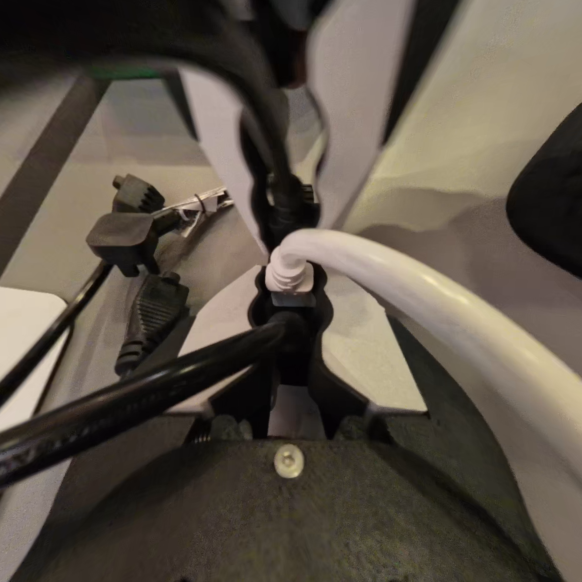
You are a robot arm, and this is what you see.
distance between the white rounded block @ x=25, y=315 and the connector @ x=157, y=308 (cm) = 12
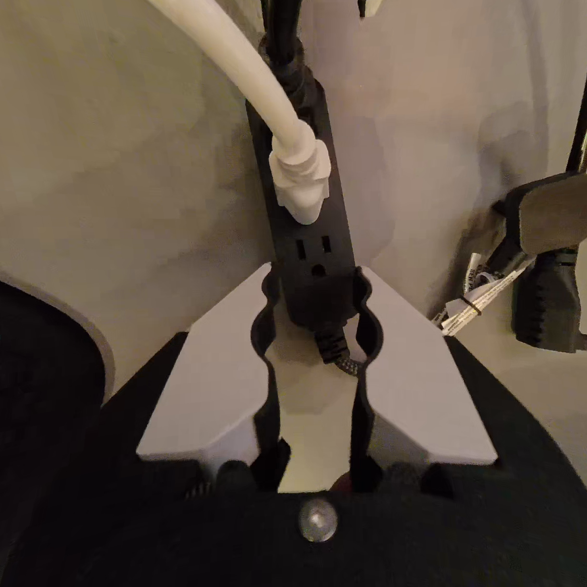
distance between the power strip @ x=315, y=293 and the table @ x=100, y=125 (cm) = 14
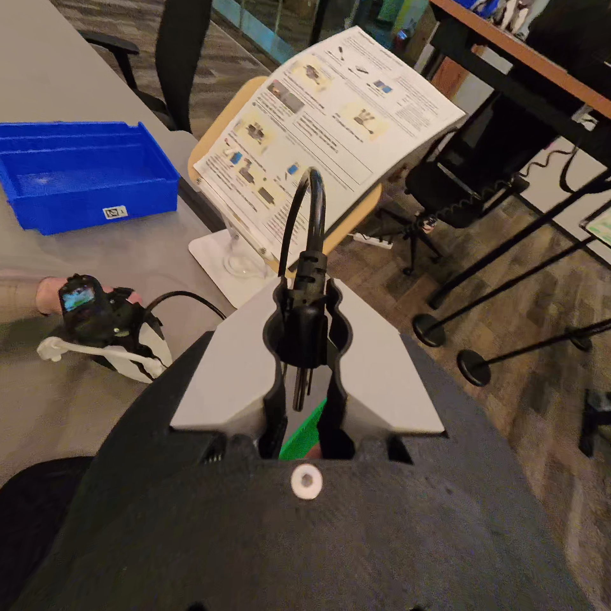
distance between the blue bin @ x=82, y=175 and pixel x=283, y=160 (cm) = 53
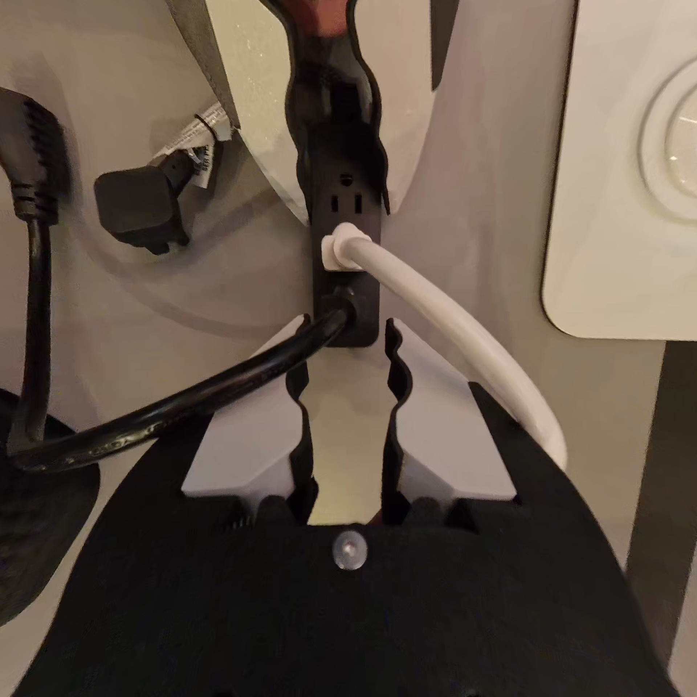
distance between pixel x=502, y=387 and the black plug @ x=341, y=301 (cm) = 7
